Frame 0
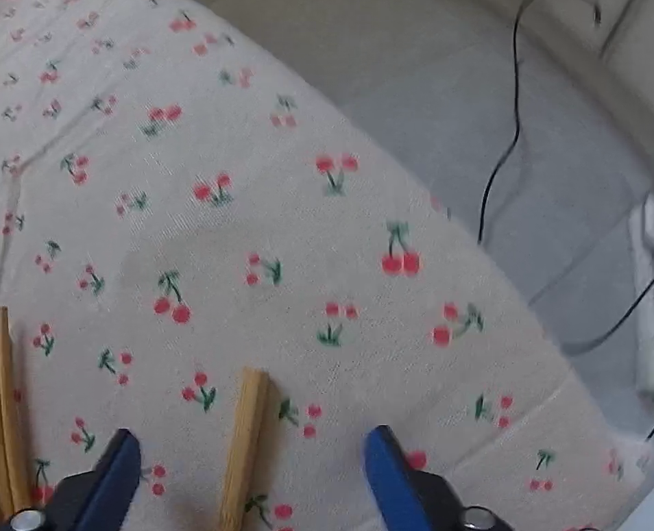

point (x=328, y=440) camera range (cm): 11.8
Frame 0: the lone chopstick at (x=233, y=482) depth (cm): 11.1
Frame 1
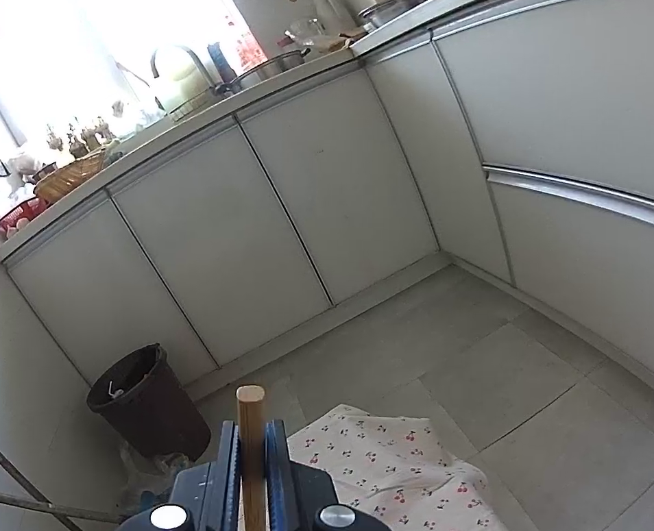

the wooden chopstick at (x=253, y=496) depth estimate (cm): 10.4
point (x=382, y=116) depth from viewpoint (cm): 118.8
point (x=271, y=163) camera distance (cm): 113.7
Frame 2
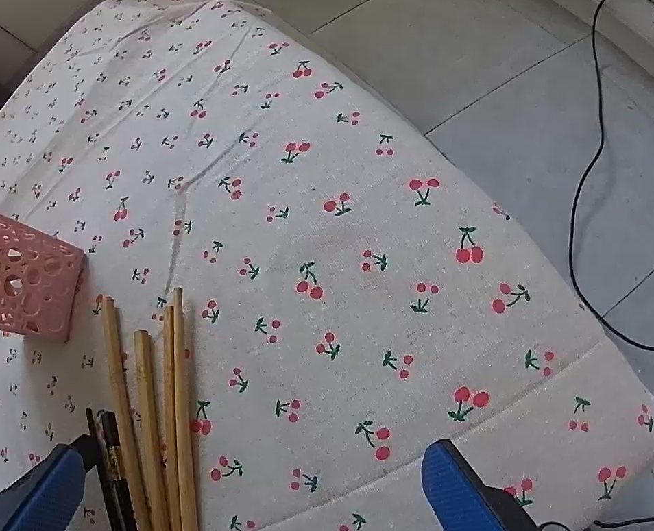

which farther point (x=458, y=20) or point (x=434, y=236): point (x=458, y=20)
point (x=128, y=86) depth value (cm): 31.2
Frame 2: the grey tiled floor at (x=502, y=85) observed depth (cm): 50.2
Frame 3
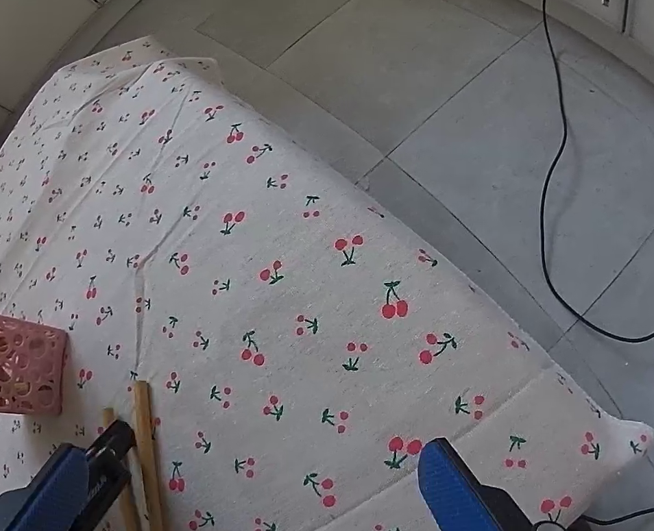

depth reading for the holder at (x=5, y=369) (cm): 21.7
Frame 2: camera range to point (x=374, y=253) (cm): 19.5
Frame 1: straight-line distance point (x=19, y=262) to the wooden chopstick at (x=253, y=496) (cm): 122.9
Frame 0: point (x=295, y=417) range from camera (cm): 12.1
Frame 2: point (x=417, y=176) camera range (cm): 20.1
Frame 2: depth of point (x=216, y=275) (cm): 21.8
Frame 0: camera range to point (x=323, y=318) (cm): 13.0
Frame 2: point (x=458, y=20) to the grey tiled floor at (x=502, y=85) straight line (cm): 15.2
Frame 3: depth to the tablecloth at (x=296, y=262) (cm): 21.7
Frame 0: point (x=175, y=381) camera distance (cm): 12.5
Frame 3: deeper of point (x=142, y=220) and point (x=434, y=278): point (x=142, y=220)
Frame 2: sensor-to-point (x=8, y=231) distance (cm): 19.9
